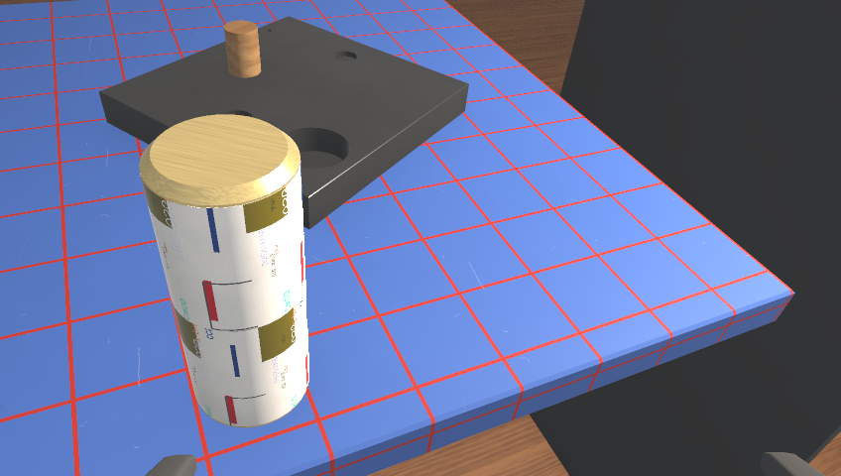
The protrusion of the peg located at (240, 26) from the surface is 35 mm.
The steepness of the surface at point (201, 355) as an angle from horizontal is 90°.
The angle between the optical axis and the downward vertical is 49°.
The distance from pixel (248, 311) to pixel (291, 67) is 314 mm.
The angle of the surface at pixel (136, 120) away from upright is 0°.
